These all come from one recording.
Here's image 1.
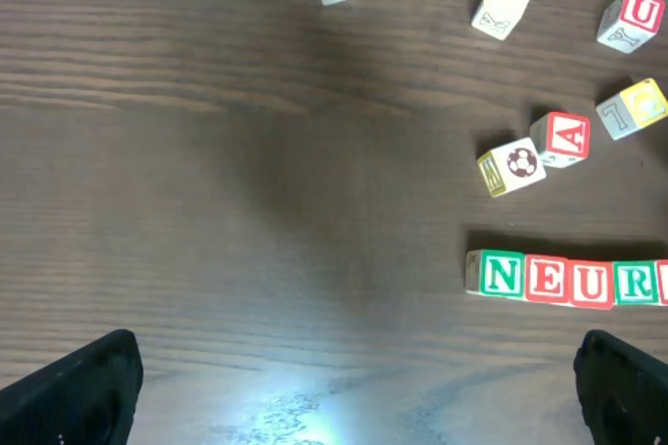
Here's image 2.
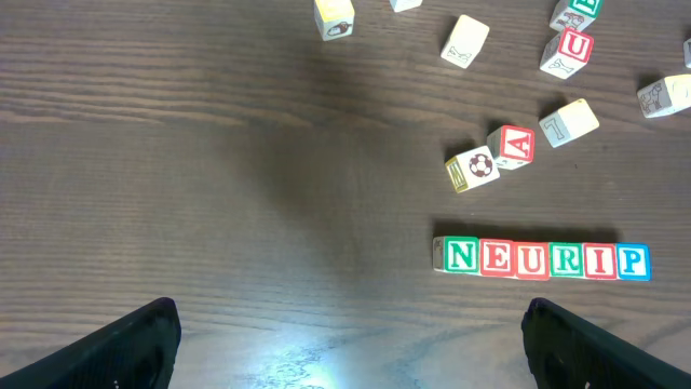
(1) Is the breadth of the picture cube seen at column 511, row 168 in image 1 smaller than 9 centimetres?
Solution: yes
